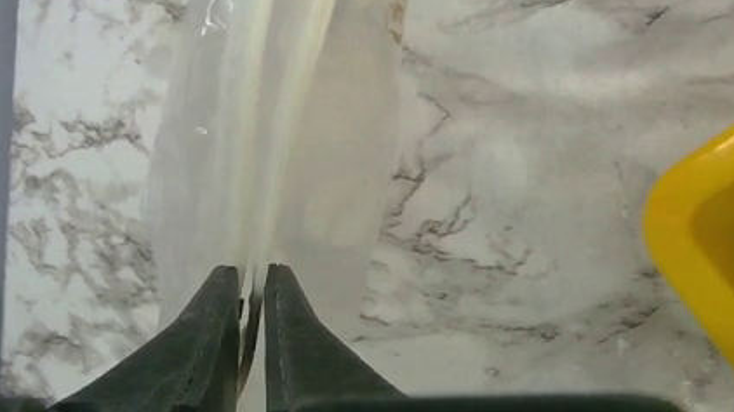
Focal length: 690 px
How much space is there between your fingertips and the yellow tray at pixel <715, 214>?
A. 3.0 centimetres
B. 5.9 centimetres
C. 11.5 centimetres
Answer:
C
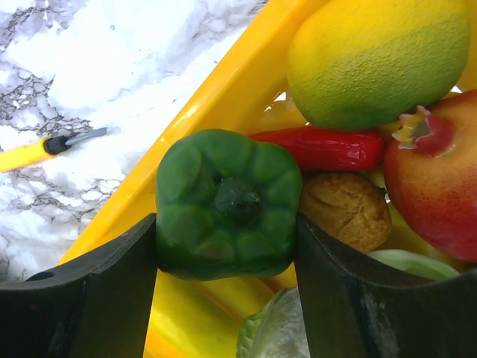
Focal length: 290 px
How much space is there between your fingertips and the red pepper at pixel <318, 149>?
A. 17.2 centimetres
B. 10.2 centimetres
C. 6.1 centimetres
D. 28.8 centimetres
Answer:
C
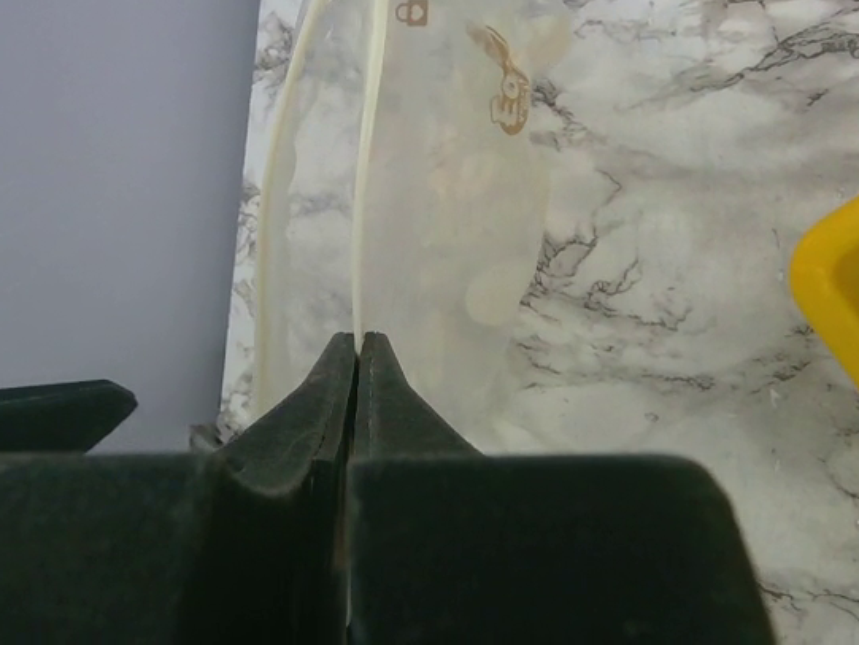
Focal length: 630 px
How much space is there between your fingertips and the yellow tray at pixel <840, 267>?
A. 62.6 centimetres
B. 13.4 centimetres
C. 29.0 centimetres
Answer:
B
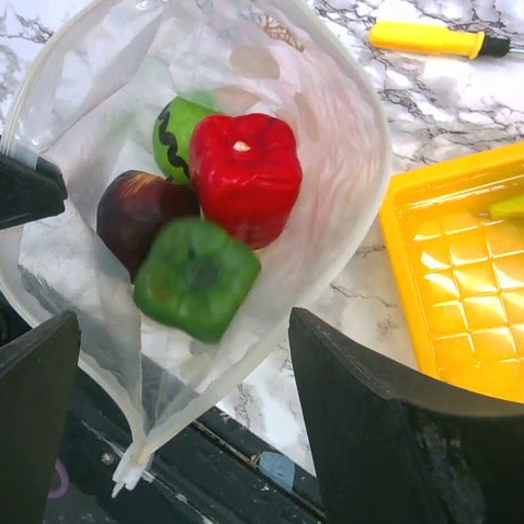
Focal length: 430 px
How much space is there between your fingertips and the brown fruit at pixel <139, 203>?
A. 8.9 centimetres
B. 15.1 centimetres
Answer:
B
